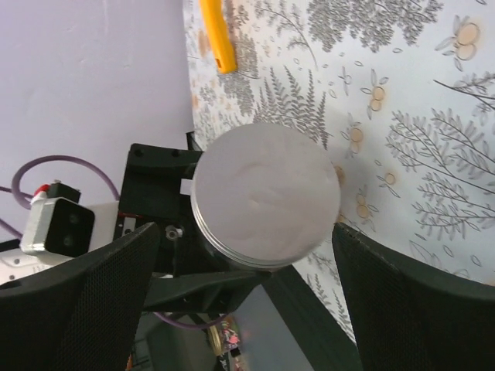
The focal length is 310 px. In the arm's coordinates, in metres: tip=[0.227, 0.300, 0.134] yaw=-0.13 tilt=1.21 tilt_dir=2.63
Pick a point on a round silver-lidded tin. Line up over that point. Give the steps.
Round silver-lidded tin: pixel (265, 191)
Where the gripper would land: (322, 209)
Gap right in the picture ≈ -0.019 m
Gap up in the picture ≈ 0.007 m
Picture right, in the arm's axes = (cos(yaw), sin(yaw)) = (cos(-0.13), sin(-0.13)) = (0.992, -0.130)
Picture up, in the arm's axes = (-sin(yaw), cos(yaw)) = (0.130, 0.992)
Move = gap right * picture right + gap up * picture up = -0.019 * (0.992, -0.130) + 0.007 * (0.130, 0.992) = (-0.018, 0.009) m
New position = tip + move = (0.227, 0.300) + (-0.018, 0.009) = (0.209, 0.309) m
Length of the move = sqrt((-0.018)^2 + 0.009^2) = 0.02012 m
Lined up to begin with (within 0.02 m)? 0.02012 >= 0.02, so no
